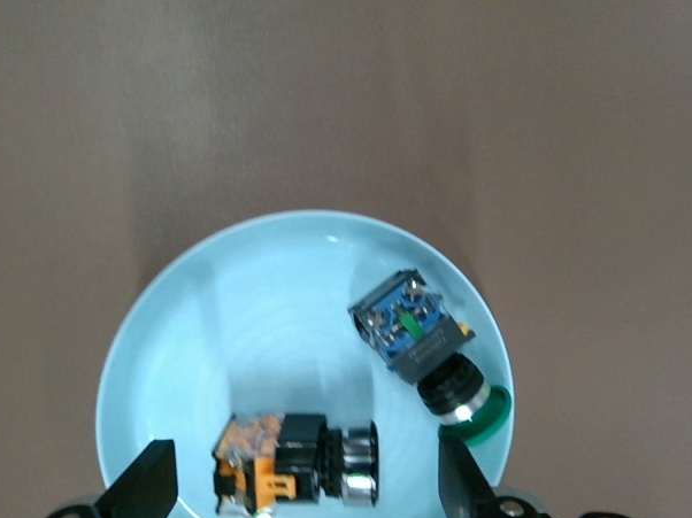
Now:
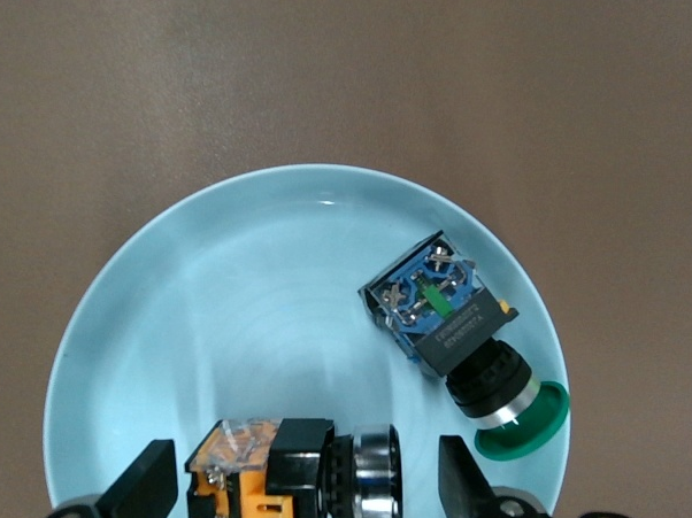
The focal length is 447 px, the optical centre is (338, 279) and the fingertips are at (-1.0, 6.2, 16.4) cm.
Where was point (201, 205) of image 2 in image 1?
[221, 242]
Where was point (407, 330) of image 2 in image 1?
[387, 349]
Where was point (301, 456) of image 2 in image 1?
[302, 445]
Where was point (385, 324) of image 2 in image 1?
[369, 342]
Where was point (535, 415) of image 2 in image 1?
[485, 413]
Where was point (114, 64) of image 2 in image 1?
[144, 115]
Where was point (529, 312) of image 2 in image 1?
[484, 331]
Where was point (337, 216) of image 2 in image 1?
[331, 249]
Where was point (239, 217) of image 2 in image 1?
[251, 250]
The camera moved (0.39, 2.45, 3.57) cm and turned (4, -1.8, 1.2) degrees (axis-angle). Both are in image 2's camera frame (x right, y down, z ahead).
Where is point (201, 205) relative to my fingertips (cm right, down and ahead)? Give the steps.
In image 1: (221, 242)
Lens distortion: small
Corrected for the turn = (221, 242) rotated by (-4, 1.8, -1.2) degrees = (236, 276)
Parallax in y = 276 - 205 = 71 px
Pixels from centre = 276 - 279 = -3 px
Depth = (focal length * move down - pixels from centre * move ahead) / parallax = (447 * 2.45 - (-3) * 3.57) / 71 = (1095.15 - (-10.71)) / 71 = 1105.86 / 71 = 15.6 cm
Right of the camera = (x - centre x) * depth / focal length = (201 - 338) * 15.6 / 447 = -4.8 cm
Down from the camera = (y - centre y) * depth / focal length = (205 - 279) * 15.6 / 447 = -2.6 cm
From the fingertips = (right, down, depth) - fingertips = (-4.8, -2.6, 15.6) - (-1.0, 6.2, 16.4) = (-3.8, -8.8, -0.8) cm
Would the fingertips close on that exact spot? no
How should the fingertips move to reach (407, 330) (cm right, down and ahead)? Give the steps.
In image 1: (387, 349)
Lens distortion: small
Corrected for the turn = (387, 349) rotated by (-4, 1.8, -1.2) degrees = (404, 381)
Parallax in y = 381 - 330 = 51 px
Pixels from centre = 381 - 279 = 102 px
Depth = (focal length * move down - pixels from centre * move ahead) / parallax = (447 * 2.45 - 102 * 3.57) / 51 = (1095.15 - 364.14) / 51 = 731.01 / 51 = 14.3 cm
Right of the camera = (x - centre x) * depth / focal length = (407 - 338) * 14.3 / 447 = 2.2 cm
Down from the camera = (y - centre y) * depth / focal length = (330 - 279) * 14.3 / 447 = 1.6 cm
From the fingertips = (right, down, depth) - fingertips = (2.2, 1.6, 14.3) - (-1.0, 6.2, 16.4) = (3.2, -4.6, -2.1) cm
Would the fingertips close on that exact spot? no
